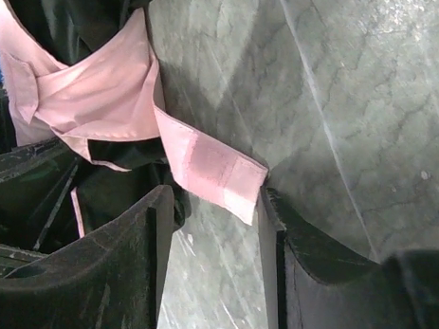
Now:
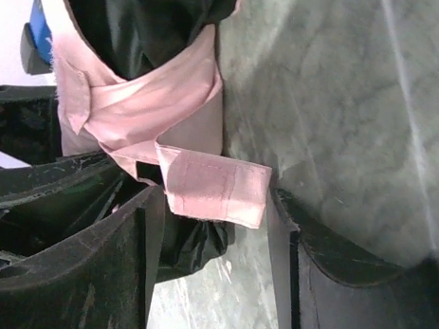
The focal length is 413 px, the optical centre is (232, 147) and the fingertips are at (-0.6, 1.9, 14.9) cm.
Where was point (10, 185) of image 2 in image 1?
out of view
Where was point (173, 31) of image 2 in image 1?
[104, 14]
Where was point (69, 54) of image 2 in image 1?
[12, 47]
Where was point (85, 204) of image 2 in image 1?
[45, 191]
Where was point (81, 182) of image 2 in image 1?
[37, 167]
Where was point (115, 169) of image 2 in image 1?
[68, 154]
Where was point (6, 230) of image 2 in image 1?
out of view
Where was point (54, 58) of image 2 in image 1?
out of view
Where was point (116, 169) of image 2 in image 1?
[69, 153]
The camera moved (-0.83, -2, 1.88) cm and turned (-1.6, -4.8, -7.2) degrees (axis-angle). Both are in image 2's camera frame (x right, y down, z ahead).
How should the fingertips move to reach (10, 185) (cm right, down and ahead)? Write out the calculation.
In image 1: out of view, so can't triangulate
Depth ~ 15.0 cm
Right of the camera = (x - centre x) * depth / focal length = (10 - 232) * 15.0 / 413 = -8.1 cm
Down from the camera = (y - centre y) * depth / focal length = (185 - 147) * 15.0 / 413 = 1.4 cm
Offset = (right, down, depth) - fingertips = (-8.1, 1.4, 15.0) - (-0.6, 1.9, 14.9) = (-7.5, -0.5, 0.1) cm
Would the fingertips close on that exact spot? no
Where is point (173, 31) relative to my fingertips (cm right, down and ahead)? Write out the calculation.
In image 1: (104, 14)
Lens distortion: small
Corrected for the turn = (104, 14) rotated by (1.6, 4.8, 7.2) degrees = (158, -9)
Disparity in y = -9 - 31 = -40 px
Pixels from centre = -9 - 147 = -156 px
Depth = (focal length * move down - pixels from centre * move ahead) / disparity = (413 * (-2) - (-156) * 1.88) / (-40) = (-826 - (-293.28)) / (-40) = -532.72 / (-40) = 13.3 cm
Right of the camera = (x - centre x) * depth / focal length = (173 - 232) * 13.3 / 413 = -1.9 cm
Down from the camera = (y - centre y) * depth / focal length = (31 - 147) * 13.3 / 413 = -3.7 cm
Offset = (right, down, depth) - fingertips = (-1.9, -3.7, 13.3) - (-0.6, 1.9, 14.9) = (-1.3, -5.6, -1.6) cm
Would the fingertips close on that exact spot? no
